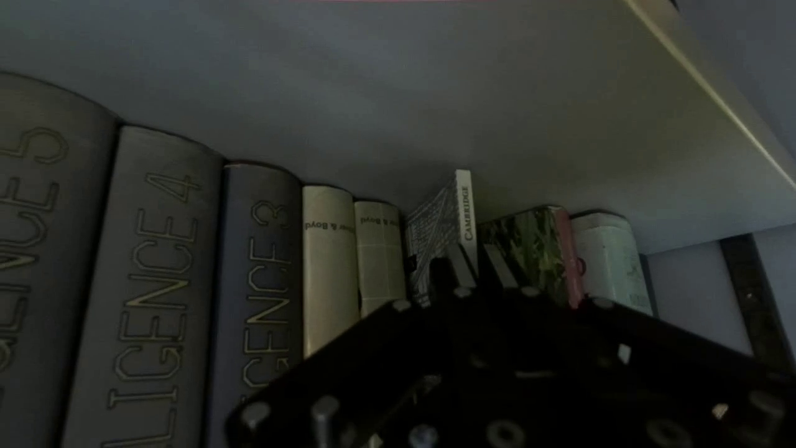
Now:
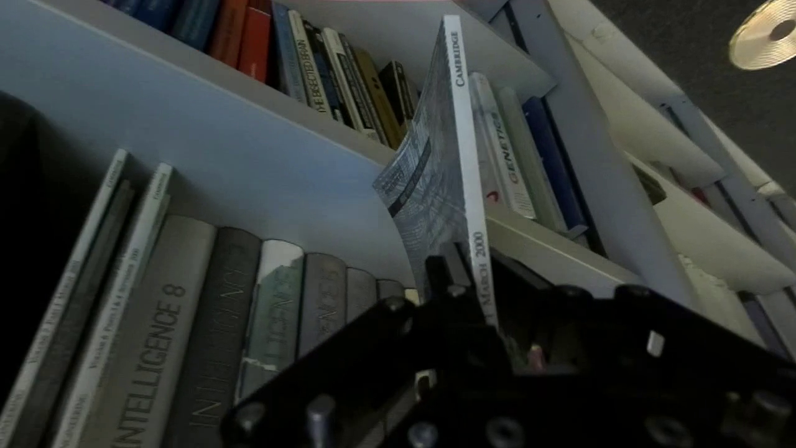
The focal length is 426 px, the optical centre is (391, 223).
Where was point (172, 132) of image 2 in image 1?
out of view
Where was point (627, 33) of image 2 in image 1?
out of view
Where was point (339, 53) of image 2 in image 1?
out of view
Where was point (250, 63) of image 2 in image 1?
out of view
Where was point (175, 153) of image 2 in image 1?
out of view
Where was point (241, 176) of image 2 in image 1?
out of view
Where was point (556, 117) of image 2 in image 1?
out of view
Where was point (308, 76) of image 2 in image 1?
out of view
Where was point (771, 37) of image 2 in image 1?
out of view
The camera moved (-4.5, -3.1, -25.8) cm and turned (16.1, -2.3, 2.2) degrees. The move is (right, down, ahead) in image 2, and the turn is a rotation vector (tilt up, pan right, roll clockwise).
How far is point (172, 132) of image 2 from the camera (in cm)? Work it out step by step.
Match in image 1: out of view, so can't triangulate
Depth ~ 27.7 cm
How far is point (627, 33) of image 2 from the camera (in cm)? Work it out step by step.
Match in image 1: out of view, so can't triangulate
Depth ~ 152.3 cm
